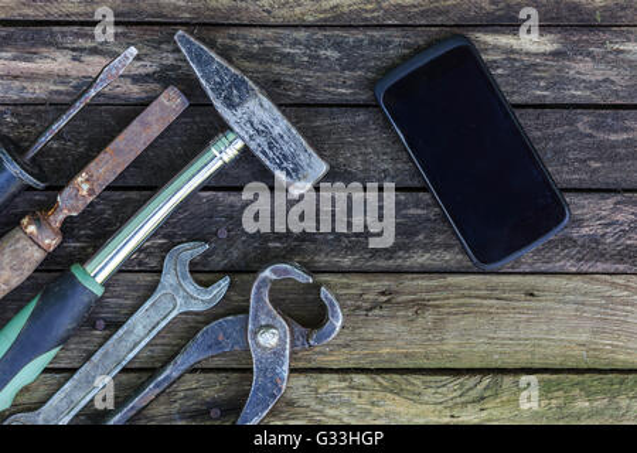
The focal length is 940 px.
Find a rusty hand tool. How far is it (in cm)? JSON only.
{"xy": [251, 337], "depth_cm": 58.1}
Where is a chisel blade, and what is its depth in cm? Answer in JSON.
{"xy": [105, 167], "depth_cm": 57.3}
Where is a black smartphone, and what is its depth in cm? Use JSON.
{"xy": [472, 152], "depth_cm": 58.2}
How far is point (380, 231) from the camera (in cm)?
60.6
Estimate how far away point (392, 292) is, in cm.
61.3
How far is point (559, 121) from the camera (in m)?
0.60
